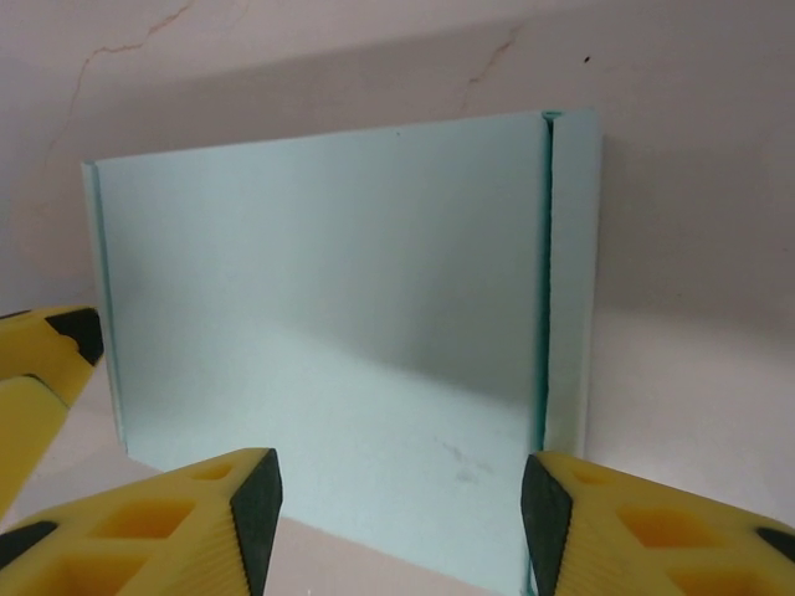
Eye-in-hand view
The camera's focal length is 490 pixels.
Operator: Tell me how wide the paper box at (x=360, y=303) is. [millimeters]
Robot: 105
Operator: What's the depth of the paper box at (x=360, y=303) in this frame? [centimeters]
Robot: 11.7
